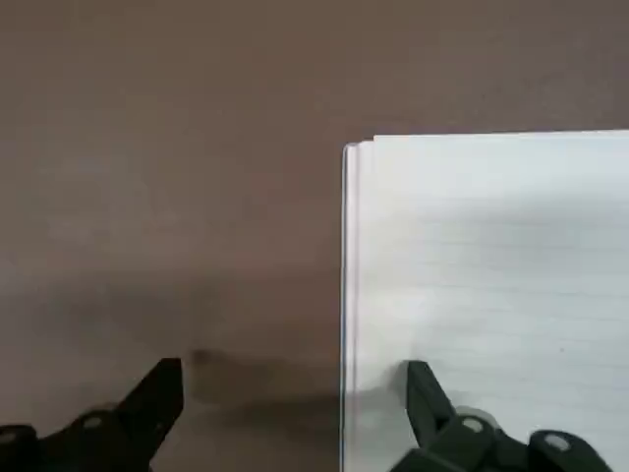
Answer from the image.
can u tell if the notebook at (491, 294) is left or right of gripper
right
